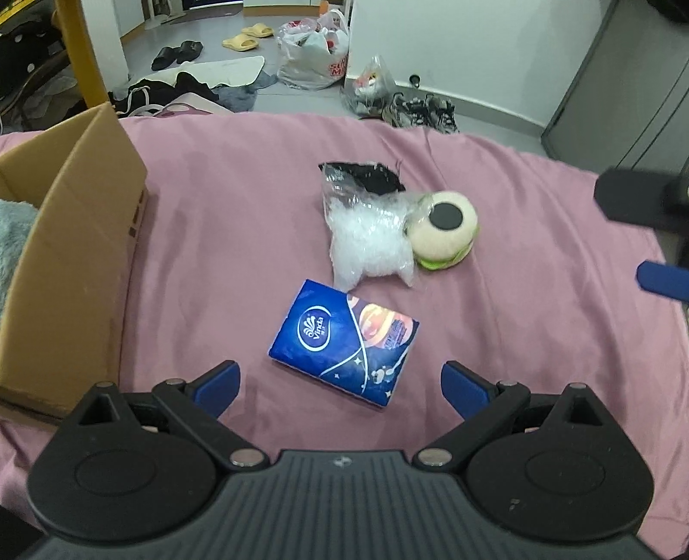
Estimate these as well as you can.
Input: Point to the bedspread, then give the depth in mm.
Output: <495, 323>, 197 mm
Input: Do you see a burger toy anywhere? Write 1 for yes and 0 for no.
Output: 1
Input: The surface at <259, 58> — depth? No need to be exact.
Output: 1176 mm
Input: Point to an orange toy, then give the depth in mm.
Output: I don't see any orange toy in this image.
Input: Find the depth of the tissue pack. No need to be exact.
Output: 165 mm
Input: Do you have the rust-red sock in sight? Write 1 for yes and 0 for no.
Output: 0
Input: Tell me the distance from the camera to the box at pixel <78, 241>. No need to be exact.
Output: 126 mm
